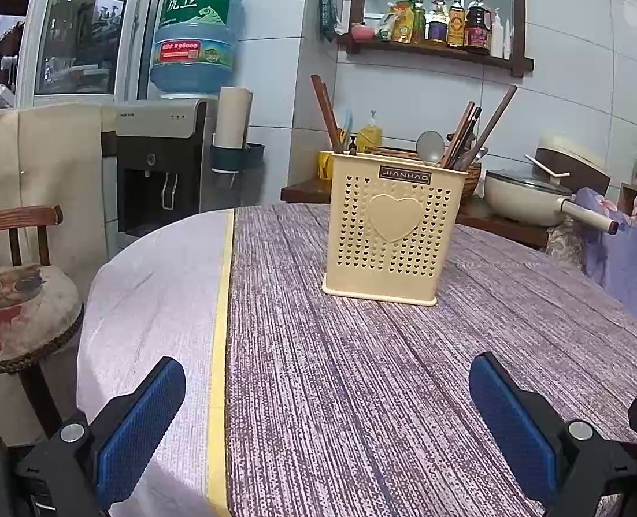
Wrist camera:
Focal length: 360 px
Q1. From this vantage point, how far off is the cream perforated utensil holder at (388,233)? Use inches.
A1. It's roughly 14.4 in from the lens.

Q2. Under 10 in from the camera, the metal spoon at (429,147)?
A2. Nope

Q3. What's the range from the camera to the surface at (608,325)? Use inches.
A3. About 13.9 in from the camera.

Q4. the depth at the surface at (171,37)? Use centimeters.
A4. About 79.7 cm from the camera.

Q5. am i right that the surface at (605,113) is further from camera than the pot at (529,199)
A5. Yep

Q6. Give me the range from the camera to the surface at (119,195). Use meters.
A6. 0.967 m or so.

